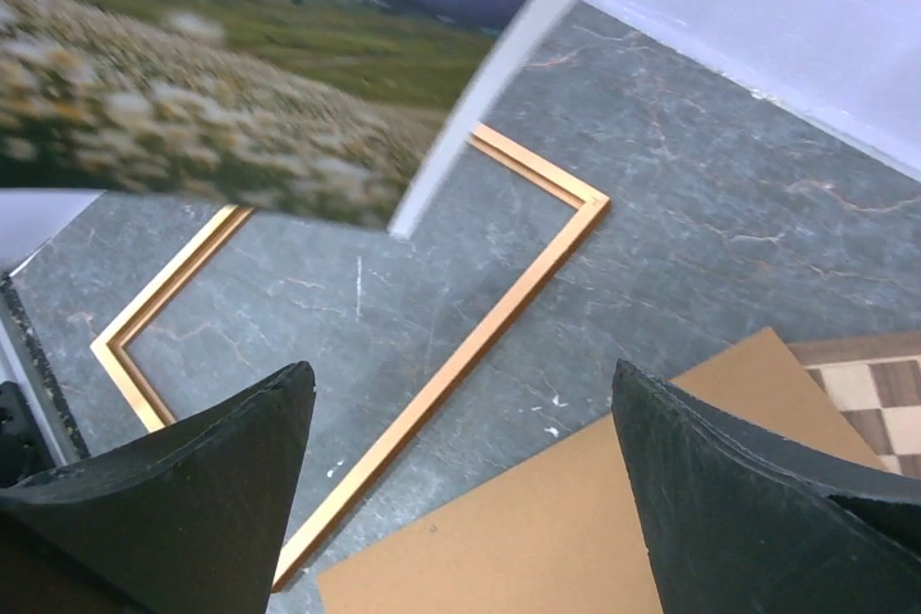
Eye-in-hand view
Prompt: Is the brown-and-cream chessboard at [917, 389] beyond where the jaws end up after a 5.4cm advance along their pointing direction?
Response: Yes

Prompt: The brown-and-cream chessboard at [917, 389], relative to the gripper: left side or right side?
Response: right

